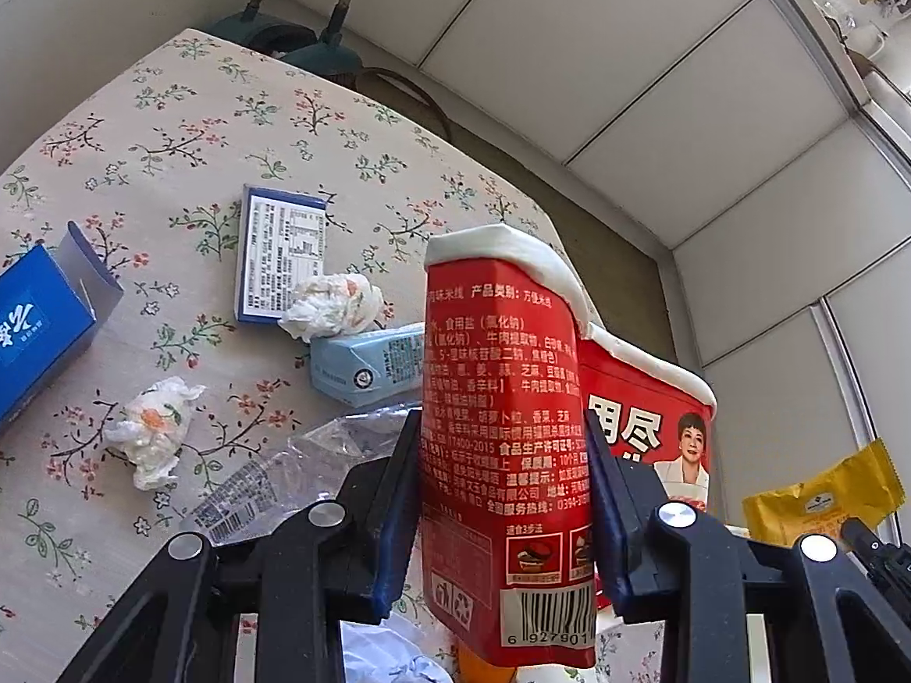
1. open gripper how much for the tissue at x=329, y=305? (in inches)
1.4 inches
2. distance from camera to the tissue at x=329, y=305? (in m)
0.252 metres
